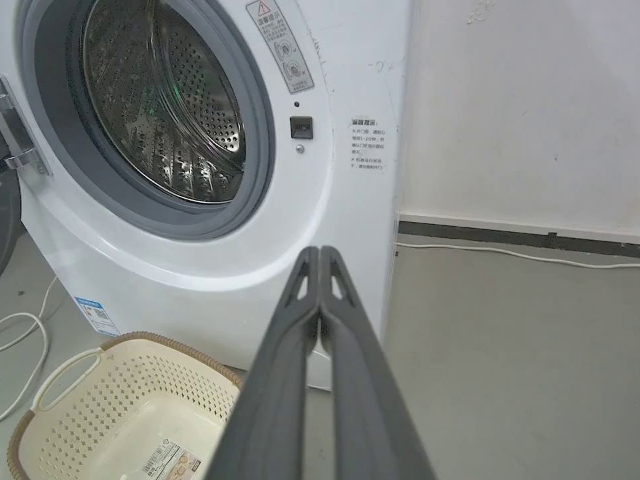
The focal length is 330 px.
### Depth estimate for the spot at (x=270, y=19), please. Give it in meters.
Around 0.273 meters

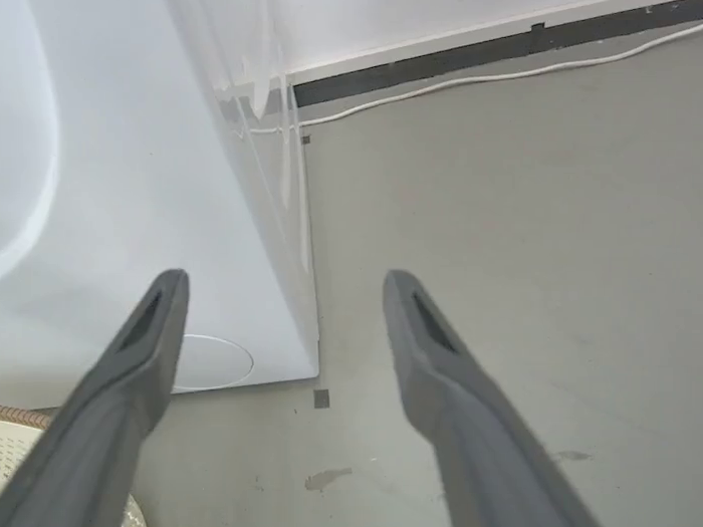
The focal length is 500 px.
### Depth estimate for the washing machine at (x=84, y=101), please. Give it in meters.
Around 0.237 meters

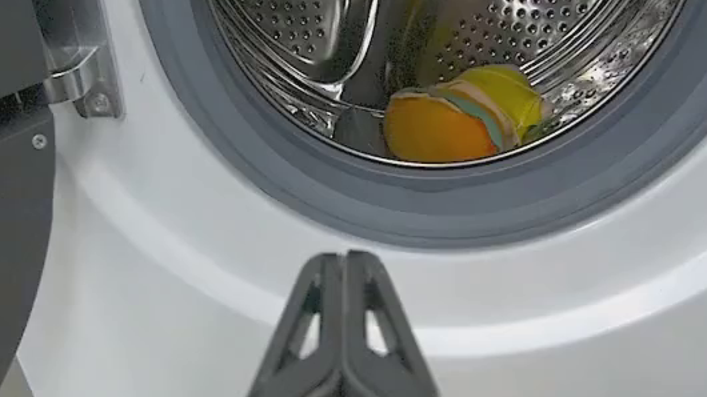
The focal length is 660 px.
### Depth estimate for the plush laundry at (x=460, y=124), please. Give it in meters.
Around 0.618 meters

